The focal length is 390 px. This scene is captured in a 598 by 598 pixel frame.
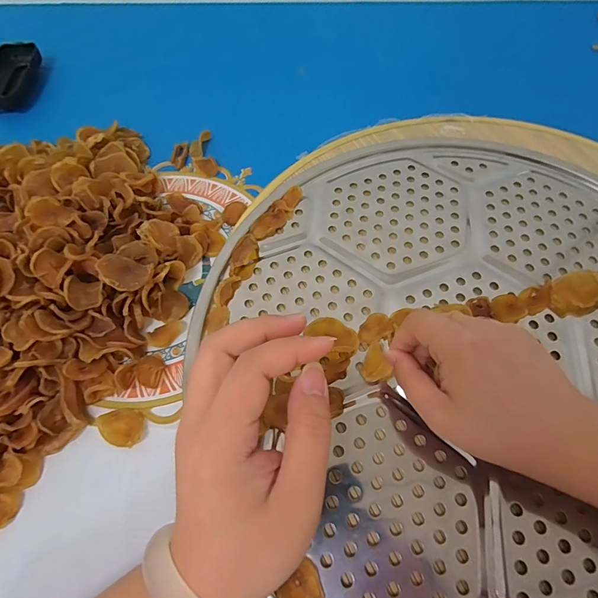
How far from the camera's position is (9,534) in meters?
0.267

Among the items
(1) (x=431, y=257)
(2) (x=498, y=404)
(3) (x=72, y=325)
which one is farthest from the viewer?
(1) (x=431, y=257)

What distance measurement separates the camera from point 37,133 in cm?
47.5

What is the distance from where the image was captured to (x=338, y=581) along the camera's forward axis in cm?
24.1

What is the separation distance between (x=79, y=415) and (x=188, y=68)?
53.3cm

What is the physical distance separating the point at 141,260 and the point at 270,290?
0.118 meters

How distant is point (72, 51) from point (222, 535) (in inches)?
25.01

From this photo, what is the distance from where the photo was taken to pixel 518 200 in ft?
1.227

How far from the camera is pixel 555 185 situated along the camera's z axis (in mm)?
381

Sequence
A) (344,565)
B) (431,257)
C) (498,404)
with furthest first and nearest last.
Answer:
(431,257)
(344,565)
(498,404)

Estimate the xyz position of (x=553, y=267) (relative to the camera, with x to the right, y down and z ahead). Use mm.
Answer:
(224, -27, 340)

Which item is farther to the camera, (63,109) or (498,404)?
(63,109)

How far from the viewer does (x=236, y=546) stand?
0.533ft

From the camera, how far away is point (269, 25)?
0.589 meters

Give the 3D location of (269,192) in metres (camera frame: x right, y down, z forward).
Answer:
(-0.030, -0.109, 0.394)

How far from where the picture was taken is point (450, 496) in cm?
26.2

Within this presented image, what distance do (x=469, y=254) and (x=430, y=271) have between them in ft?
0.138

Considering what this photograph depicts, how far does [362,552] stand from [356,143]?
1.236 ft

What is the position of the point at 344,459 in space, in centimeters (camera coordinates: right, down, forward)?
(3.2, 11.4, 27.3)

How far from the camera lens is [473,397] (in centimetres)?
21.4

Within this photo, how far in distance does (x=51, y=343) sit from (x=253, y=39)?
0.542 meters

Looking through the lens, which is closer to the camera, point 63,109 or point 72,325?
point 72,325
